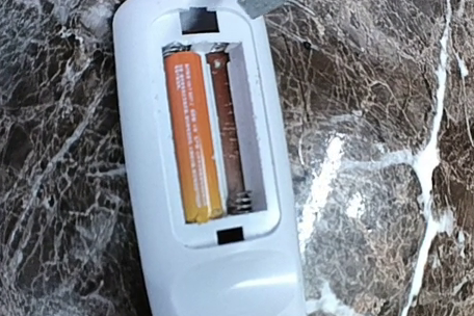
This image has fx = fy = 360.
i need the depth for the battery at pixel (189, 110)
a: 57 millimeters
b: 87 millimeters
b
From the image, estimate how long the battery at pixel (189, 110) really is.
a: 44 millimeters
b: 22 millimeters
a
